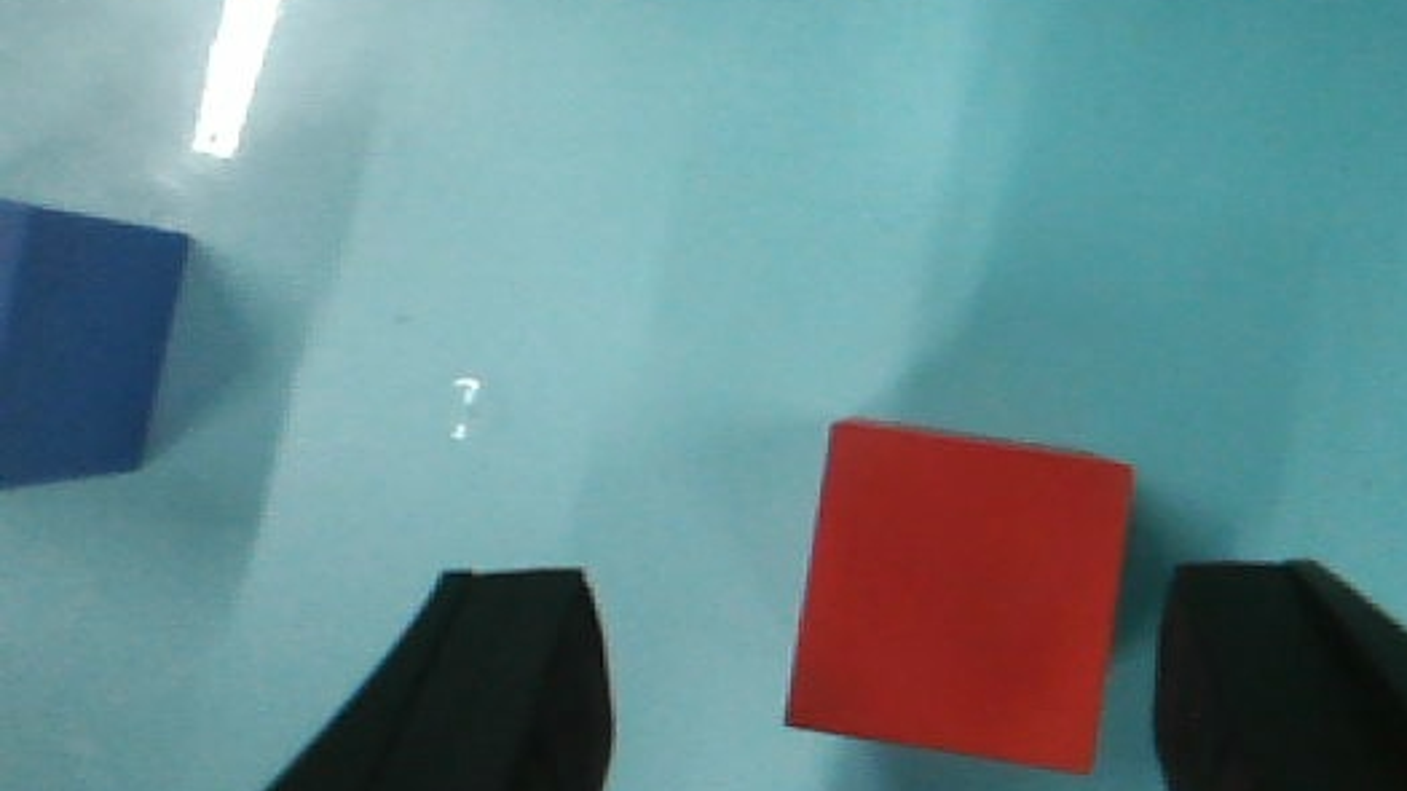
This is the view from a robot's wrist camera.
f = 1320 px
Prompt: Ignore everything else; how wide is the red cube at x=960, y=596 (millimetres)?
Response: 37

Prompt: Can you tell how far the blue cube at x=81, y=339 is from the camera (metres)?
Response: 0.176

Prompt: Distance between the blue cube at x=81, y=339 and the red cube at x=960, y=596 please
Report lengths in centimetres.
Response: 12.0

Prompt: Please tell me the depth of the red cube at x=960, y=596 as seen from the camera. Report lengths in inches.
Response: 6.2

